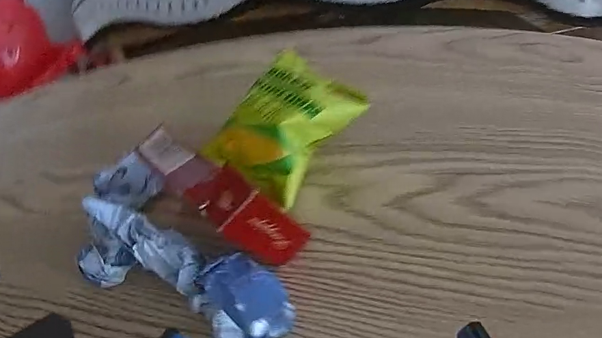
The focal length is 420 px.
For a 2 in opening, is the red packet at (225, 199) narrow enough?
Yes.
quick check: the red packet at (225, 199) or the yellow-green snack bag at (290, 109) closer to cam?
red packet
What's the length of the vector from the red packet at (225, 199) to the yellow-green snack bag at (290, 109) (inches)? Just the number.
2.9
